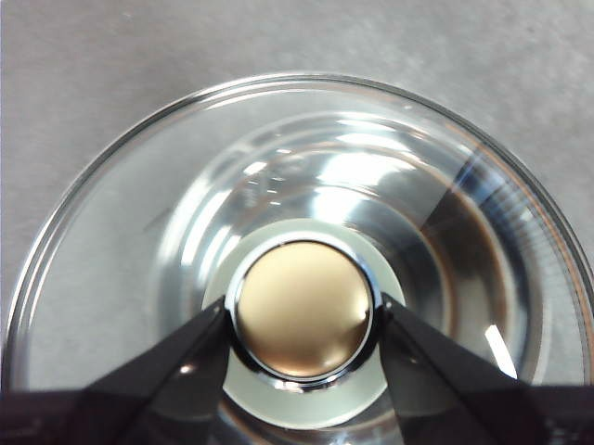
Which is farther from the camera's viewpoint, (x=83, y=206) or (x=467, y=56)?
(x=467, y=56)

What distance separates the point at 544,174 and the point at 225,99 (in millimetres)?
390

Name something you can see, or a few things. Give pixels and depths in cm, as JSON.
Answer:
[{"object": "lid", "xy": [120, 277], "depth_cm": 38.7}]

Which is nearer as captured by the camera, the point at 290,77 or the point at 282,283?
the point at 282,283

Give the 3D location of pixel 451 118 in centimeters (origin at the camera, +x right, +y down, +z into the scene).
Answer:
(6.8, -4.8, 19.4)

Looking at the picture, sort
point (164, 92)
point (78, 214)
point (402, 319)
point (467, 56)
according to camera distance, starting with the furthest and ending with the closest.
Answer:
point (467, 56) > point (164, 92) > point (78, 214) > point (402, 319)

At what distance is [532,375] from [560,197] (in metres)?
0.317

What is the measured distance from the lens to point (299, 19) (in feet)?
1.558

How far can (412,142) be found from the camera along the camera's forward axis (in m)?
0.198

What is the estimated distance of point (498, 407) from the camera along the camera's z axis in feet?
0.209

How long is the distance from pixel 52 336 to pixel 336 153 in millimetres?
310

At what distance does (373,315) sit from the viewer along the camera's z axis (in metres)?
0.117

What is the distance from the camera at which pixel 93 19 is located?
0.451 m

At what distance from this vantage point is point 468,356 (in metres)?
0.091

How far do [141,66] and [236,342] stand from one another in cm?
41.0

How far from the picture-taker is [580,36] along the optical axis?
50.5cm

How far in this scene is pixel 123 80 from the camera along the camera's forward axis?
17.11 inches

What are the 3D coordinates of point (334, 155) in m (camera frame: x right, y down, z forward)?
(0.015, -0.033, 0.203)
